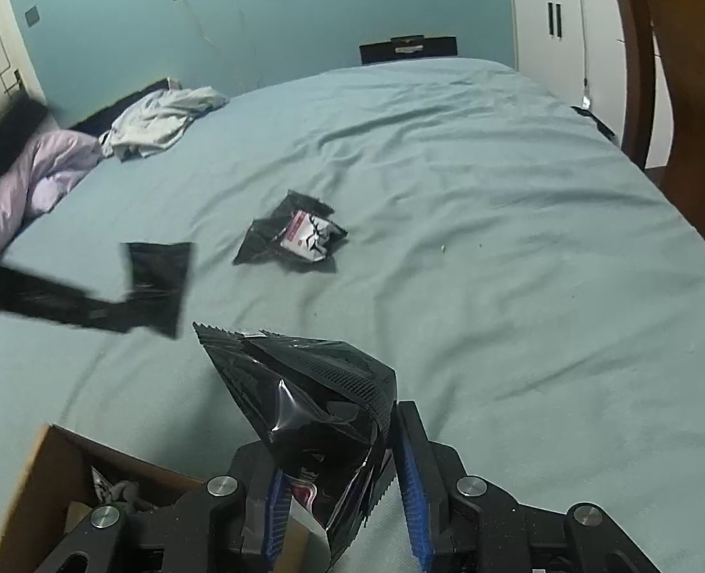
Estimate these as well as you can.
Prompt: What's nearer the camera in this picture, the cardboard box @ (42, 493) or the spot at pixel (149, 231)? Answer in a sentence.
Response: The cardboard box @ (42, 493) is the nearer one.

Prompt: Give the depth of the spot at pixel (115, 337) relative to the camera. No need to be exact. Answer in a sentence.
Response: It's about 34cm away.

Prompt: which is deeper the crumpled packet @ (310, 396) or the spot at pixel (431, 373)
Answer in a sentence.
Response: The spot at pixel (431, 373), it's more distant.

